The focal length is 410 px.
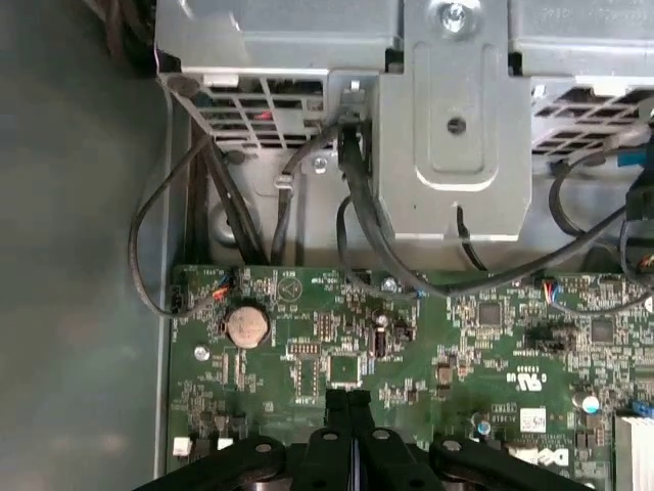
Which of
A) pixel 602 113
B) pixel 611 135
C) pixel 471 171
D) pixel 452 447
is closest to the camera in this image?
pixel 452 447

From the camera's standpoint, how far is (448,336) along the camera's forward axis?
0.675ft

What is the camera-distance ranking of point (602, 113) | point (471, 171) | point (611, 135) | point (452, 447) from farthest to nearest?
point (611, 135) → point (602, 113) → point (471, 171) → point (452, 447)

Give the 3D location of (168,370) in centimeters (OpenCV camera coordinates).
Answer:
(-8.0, 6.1, 20.5)

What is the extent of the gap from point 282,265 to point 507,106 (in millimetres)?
136

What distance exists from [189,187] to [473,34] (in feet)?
0.52

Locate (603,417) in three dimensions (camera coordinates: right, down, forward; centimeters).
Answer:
(14.2, 8.5, 20.3)

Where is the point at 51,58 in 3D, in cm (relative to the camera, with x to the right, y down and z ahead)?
(-8.0, -5.6, 11.7)

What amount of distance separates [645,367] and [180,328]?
0.24m

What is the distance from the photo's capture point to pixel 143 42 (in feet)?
0.48

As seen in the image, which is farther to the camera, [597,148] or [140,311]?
[597,148]

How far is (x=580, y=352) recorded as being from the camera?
0.20 metres

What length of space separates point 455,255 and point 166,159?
15.8 cm

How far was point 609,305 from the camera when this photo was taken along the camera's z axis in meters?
0.21

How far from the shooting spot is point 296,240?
0.732 ft

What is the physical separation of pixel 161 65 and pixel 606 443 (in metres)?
0.26

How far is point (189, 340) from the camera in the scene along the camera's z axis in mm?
206

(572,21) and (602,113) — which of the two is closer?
(572,21)

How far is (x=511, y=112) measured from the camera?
0.420 feet

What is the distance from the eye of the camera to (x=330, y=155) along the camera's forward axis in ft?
0.73

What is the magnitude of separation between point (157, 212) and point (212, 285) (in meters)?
0.04

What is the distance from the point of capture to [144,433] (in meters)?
0.18

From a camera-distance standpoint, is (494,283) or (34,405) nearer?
(34,405)
